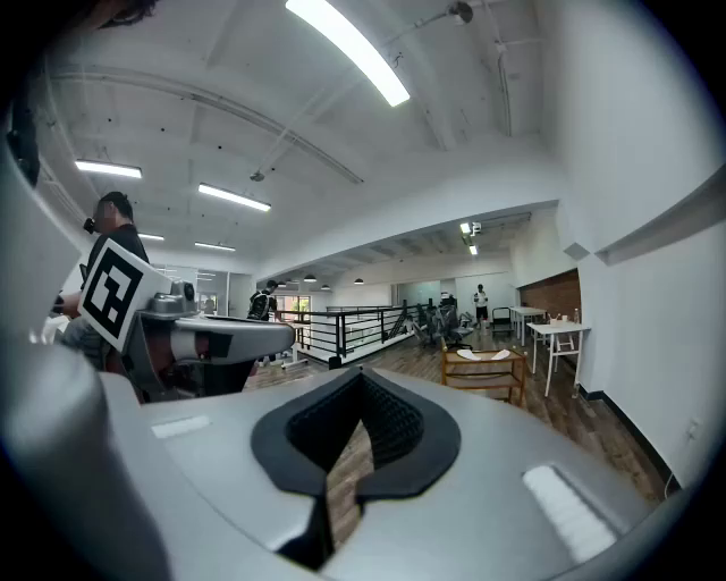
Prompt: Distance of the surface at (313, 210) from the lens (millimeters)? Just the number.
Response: 3870

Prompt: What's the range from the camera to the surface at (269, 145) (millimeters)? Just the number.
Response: 2098

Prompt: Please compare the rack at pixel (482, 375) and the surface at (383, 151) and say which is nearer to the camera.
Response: rack at pixel (482, 375)

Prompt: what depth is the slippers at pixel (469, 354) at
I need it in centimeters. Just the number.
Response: 125.8

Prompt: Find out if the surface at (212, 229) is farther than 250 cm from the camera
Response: yep

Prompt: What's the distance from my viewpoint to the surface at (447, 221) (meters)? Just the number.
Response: 1.955

